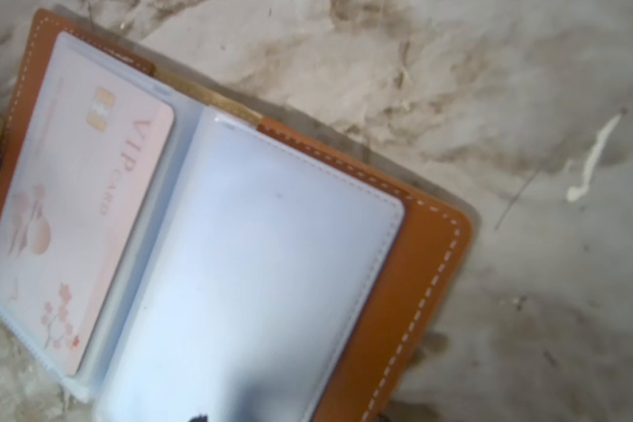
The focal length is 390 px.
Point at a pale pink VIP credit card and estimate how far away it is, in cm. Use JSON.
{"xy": [99, 127], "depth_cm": 11.9}
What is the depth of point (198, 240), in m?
0.11
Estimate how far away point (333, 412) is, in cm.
9.4
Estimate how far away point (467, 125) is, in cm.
9.0
